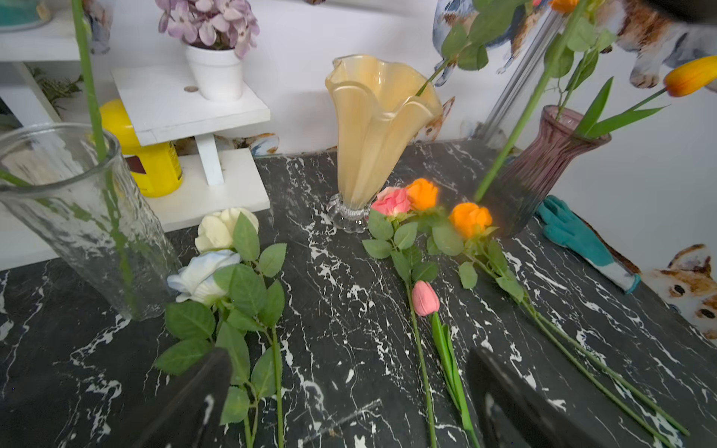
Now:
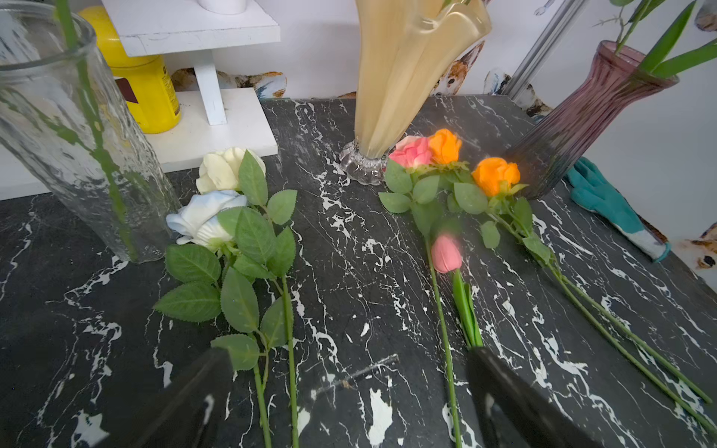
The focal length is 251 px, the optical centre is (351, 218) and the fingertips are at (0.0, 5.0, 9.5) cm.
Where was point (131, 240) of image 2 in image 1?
[135, 301]
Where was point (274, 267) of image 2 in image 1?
[265, 318]
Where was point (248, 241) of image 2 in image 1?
[241, 296]
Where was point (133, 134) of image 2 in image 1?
[143, 213]
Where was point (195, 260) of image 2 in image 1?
[192, 316]
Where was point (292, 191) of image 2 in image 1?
[282, 244]
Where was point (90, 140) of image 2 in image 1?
[108, 224]
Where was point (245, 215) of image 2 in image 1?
[239, 272]
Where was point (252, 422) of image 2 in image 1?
out of view
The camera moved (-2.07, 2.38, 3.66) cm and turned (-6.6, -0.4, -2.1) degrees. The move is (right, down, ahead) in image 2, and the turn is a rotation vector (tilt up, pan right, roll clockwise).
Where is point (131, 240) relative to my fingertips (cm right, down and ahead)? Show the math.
Same point in image 1: (135, 301)
Lens distortion: small, but non-square pixels can throw off triangulation
Depth by eye ≈ 24.2 cm
Right of the camera = (x - centre x) * depth / focal length = (131 - 351) * 24.2 / 251 = -21.2 cm
Down from the camera = (y - centre y) * depth / focal length = (240 - 218) * 24.2 / 251 = 2.1 cm
From the fingertips = (right, down, depth) - fingertips = (-21.2, 2.1, 24.2) - (0.0, 5.0, 9.5) = (-21.2, -2.9, 14.7) cm
Between the fingers? no
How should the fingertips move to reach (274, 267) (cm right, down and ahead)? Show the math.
Same point in image 1: (265, 318)
Lens distortion: small, but non-square pixels can throw off triangulation
Depth by eye ≈ 28.2 cm
Right of the camera ≈ -8.6 cm
Down from the camera ≈ 5.1 cm
From the fingertips = (right, down, depth) - fingertips = (-8.6, 5.1, 28.2) - (0.0, 5.0, 9.5) = (-8.6, 0.1, 18.7) cm
Between the fingers? no
